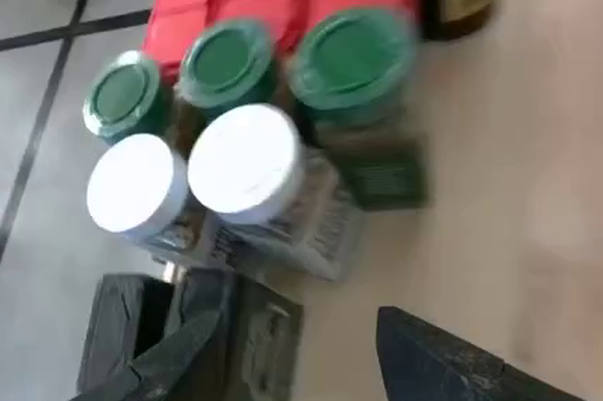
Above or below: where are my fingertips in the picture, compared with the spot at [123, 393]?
Above.
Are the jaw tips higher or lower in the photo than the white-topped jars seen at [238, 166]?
Lower.
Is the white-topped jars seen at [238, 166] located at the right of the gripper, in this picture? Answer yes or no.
No.
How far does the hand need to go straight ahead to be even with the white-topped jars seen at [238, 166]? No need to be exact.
Roughly 6 cm.
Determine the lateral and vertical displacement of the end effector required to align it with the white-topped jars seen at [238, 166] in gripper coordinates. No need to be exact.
Left: 2 cm; up: 3 cm.
